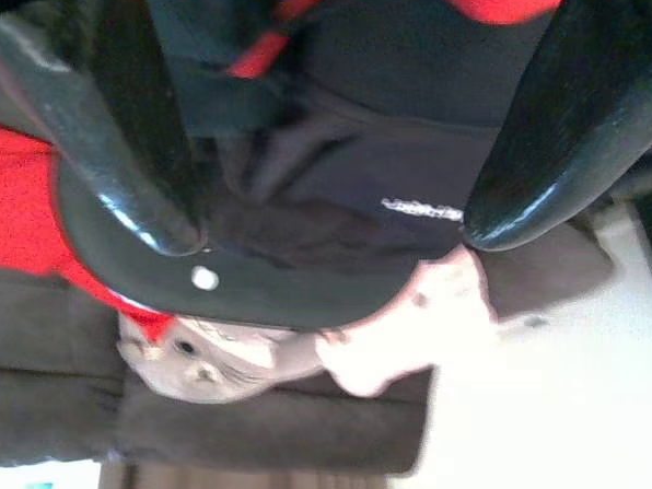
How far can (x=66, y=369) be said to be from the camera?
89.0 cm

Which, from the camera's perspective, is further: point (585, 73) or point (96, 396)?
point (96, 396)

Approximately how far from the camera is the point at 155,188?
0.250ft

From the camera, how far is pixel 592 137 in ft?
0.217

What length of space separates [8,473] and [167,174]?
45.19 inches

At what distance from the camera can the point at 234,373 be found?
863 millimetres

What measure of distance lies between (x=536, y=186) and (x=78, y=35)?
76 millimetres

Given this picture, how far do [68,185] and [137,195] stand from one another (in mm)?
384

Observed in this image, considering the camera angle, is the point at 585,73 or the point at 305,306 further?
the point at 305,306

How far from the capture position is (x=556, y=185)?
0.246 ft

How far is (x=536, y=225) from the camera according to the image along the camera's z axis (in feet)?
0.284

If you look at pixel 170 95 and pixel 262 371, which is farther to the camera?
pixel 262 371

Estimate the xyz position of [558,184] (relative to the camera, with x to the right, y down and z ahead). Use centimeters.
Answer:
(4.0, -1.0, 7.5)

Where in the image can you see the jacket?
[353, 160]

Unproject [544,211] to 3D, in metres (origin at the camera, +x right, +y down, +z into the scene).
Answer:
(0.041, -0.006, 0.082)

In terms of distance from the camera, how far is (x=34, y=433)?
880mm

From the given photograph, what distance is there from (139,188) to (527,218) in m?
0.072

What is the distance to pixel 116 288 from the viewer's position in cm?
44.0
